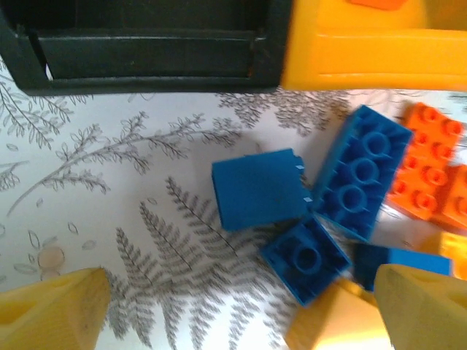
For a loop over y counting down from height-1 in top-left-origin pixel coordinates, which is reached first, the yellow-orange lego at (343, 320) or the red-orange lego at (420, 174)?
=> the yellow-orange lego
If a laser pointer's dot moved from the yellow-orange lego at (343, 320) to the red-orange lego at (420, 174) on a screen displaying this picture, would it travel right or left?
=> right
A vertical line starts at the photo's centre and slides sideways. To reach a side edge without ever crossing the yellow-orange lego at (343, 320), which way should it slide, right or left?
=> left
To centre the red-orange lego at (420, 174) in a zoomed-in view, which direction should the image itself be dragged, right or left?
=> left
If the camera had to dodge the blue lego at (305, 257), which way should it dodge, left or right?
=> left
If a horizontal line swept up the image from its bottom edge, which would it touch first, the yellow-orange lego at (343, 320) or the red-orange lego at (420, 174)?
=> the yellow-orange lego
